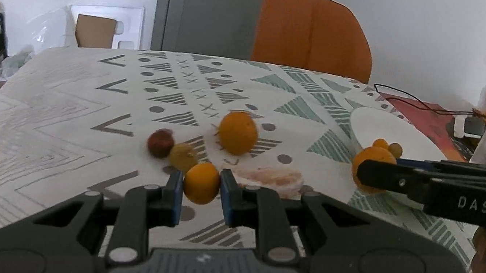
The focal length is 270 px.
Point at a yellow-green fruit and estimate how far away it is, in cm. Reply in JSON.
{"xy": [182, 155], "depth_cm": 23.6}
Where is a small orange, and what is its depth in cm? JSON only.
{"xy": [376, 153], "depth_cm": 17.3}
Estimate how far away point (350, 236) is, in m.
0.06
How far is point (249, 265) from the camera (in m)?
0.06
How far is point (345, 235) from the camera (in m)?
0.06
